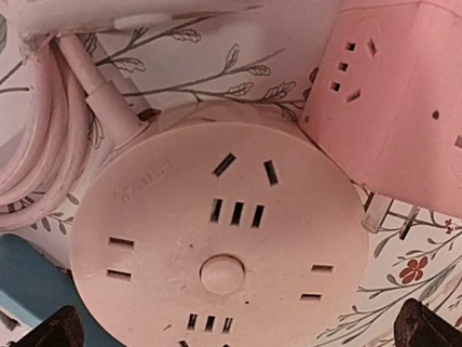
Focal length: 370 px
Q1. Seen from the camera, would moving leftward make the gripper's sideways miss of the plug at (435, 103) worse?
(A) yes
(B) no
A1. A

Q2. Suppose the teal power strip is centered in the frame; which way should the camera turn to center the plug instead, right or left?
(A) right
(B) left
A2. A

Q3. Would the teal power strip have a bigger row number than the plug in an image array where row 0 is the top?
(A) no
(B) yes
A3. B

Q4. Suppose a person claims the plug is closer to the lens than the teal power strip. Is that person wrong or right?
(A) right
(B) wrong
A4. A

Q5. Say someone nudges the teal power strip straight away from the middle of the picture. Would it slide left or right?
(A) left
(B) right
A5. A

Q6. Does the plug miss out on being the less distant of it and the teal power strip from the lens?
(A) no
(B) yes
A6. A

